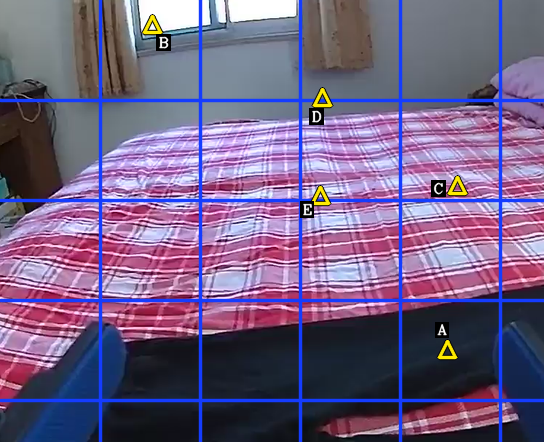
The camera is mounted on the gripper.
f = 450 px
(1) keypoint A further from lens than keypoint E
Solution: nope
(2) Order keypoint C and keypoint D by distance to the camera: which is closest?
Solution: keypoint C
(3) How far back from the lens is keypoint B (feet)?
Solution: 7.7 feet
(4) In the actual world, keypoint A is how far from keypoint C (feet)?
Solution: 1.7 feet
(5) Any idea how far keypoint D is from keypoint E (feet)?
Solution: 5.3 feet
